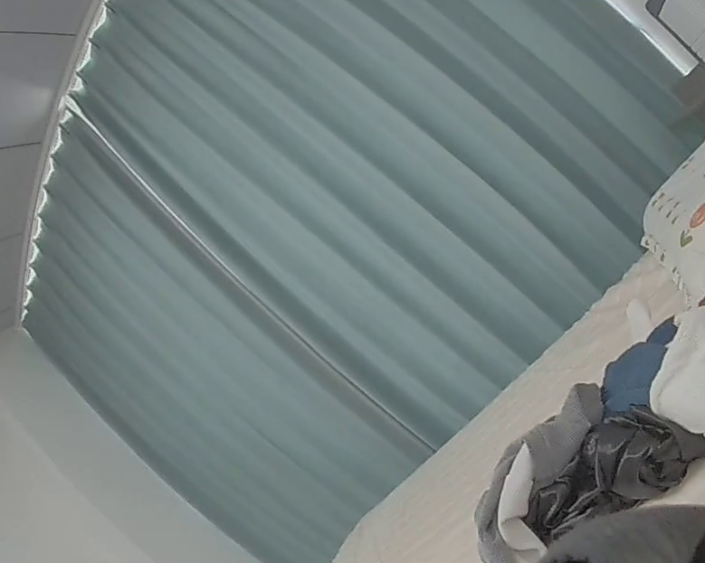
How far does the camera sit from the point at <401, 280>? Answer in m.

~1.824 m.

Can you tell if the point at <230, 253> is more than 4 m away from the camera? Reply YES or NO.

NO.

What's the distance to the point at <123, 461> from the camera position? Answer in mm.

~2897 mm.

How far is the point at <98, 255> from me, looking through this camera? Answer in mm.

~2601 mm.

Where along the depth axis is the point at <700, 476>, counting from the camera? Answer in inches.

~12.9 in.

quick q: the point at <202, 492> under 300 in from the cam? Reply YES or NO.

YES.

